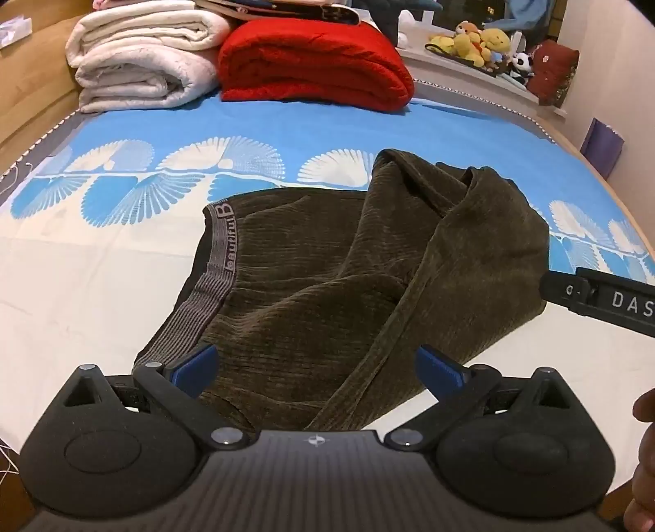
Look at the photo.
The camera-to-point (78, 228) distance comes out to 42 centimeters.
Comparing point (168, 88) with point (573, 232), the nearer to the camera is point (573, 232).
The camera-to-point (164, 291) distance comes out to 36 centimeters.
